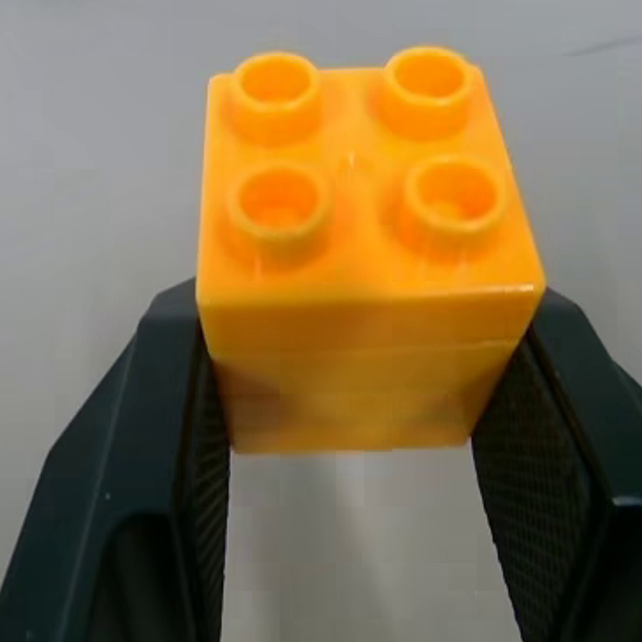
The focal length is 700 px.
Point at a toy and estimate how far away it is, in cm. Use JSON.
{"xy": [372, 280], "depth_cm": 6.6}
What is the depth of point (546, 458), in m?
0.07
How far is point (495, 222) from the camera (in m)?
0.06
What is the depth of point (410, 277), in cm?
6.6
